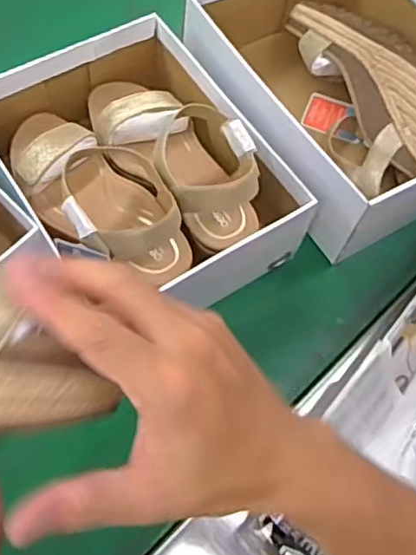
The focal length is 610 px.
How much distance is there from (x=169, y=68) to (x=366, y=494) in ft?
1.592

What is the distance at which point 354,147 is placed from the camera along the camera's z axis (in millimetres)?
679

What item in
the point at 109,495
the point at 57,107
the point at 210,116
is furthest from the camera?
the point at 57,107

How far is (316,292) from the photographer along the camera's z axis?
0.595 m

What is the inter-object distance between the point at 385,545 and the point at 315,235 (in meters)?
0.365

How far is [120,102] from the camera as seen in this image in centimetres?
59.2

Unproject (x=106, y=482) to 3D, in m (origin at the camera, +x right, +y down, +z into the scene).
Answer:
(-0.041, 0.082, 0.246)

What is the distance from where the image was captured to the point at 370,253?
0.643m

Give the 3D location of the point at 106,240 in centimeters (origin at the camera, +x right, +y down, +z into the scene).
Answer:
(-8.1, -3.0, 48.2)

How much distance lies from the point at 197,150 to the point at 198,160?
0.020m

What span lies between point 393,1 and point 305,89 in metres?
0.146

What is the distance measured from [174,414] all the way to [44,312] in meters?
0.065

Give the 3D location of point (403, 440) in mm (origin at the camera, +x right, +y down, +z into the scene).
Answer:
(157, 131, 515)

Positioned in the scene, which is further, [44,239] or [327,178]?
[327,178]

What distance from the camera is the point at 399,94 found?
0.635 meters

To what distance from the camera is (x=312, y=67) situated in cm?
66.8

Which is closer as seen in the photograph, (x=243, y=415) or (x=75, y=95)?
(x=243, y=415)

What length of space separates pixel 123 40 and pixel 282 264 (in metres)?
0.272

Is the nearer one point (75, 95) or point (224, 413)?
point (224, 413)

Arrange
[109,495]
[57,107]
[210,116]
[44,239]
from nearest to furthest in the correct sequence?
1. [109,495]
2. [44,239]
3. [210,116]
4. [57,107]

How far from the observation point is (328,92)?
0.700m

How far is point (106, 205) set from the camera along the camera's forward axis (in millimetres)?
549

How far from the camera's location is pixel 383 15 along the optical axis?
73.1 centimetres
